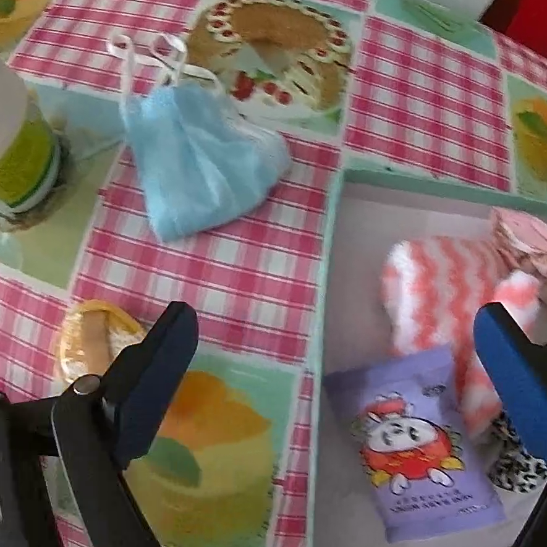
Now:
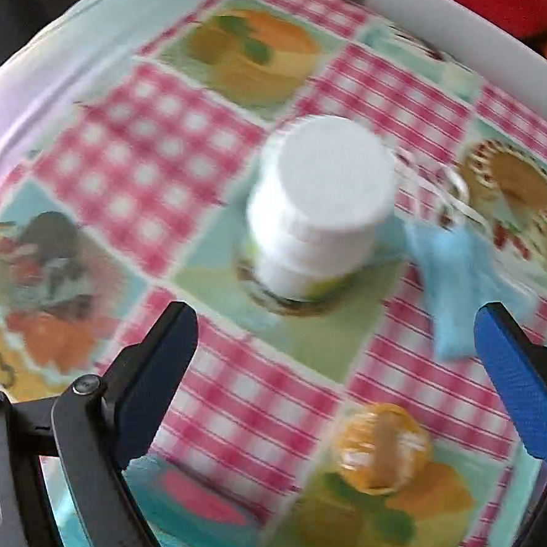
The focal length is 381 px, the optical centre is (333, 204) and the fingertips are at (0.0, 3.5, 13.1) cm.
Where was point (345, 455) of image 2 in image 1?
[64, 367]
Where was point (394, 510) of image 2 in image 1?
[165, 438]
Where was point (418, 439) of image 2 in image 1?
[132, 338]
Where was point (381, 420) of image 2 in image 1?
[87, 321]
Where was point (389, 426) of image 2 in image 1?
[101, 327]
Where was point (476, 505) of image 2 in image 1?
[273, 427]
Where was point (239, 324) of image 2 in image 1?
out of view
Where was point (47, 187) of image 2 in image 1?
out of view
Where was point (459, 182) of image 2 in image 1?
[180, 45]
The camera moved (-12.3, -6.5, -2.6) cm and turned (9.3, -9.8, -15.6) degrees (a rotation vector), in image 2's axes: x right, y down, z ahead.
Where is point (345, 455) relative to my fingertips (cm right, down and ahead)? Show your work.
In image 1: (64, 367)
Lens distortion: too large to triangulate
Depth ≈ 16.3 cm
Right of the camera ≈ 0.6 cm
Down from the camera ≈ 12.8 cm
Offset = (right, down, depth) - fingertips = (0.6, 12.8, 16.3) - (0.0, 3.5, 13.1) = (0.6, 9.3, 3.2) cm
Would the fingertips close on that exact spot? no
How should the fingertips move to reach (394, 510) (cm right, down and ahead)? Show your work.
In image 1: (165, 438)
Lens distortion: too large to triangulate
Depth ≈ 16.4 cm
Right of the camera ≈ 3.5 cm
Down from the camera ≈ 17.6 cm
Offset = (right, down, depth) - fingertips = (3.5, 17.6, 16.4) - (0.0, 3.5, 13.1) = (3.5, 14.1, 3.3) cm
Would the fingertips close on that exact spot? no
